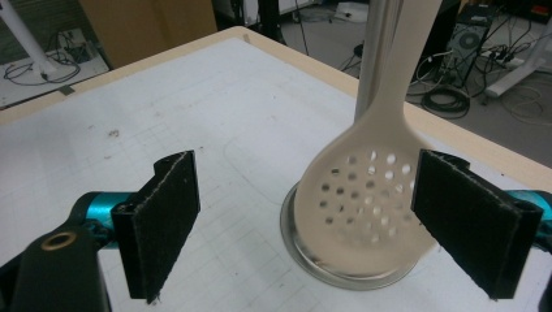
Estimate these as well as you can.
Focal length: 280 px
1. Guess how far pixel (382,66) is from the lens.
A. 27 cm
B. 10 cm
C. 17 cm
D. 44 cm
C
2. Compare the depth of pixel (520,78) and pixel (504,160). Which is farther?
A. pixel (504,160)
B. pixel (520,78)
B
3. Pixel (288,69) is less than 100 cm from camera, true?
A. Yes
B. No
A
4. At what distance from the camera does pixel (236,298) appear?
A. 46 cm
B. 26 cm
B
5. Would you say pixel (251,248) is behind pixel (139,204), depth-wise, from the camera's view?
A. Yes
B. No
A
